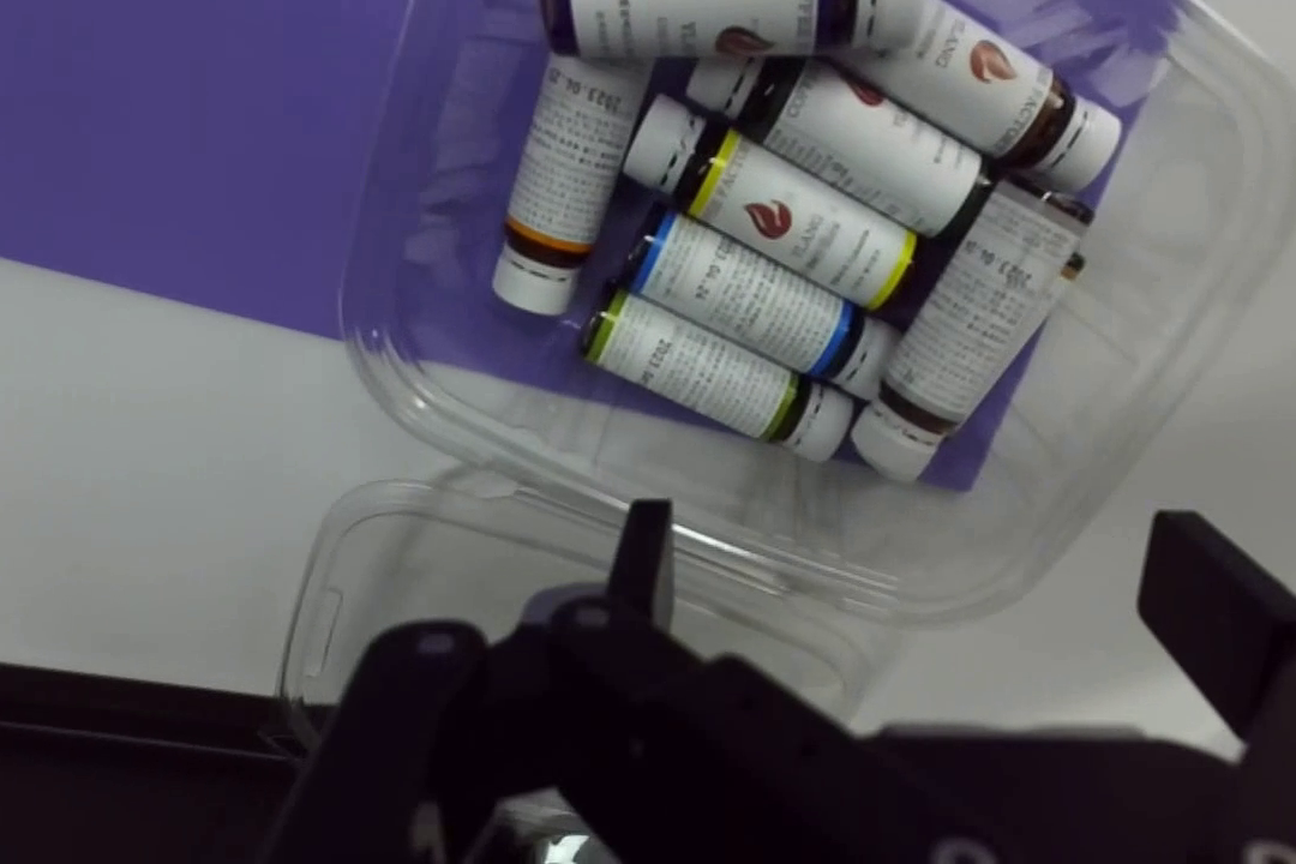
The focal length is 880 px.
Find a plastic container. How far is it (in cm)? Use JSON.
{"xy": [912, 553], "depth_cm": 29.1}
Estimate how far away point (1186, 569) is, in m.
0.146
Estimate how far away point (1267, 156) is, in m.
0.236
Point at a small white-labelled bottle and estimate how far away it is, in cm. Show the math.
Position in the image: (655, 349)
Edge pixels: (591, 319), (843, 437)
Span in pixels = √((843 − 591)² + (437 − 319)²) = 278 px
Actual span ≈ 7.6 cm
Depth = focal length × actual span ÷ span in pixels = 880 × 7.6 ÷ 278 = 24.1 cm
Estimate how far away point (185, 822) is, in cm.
31.3
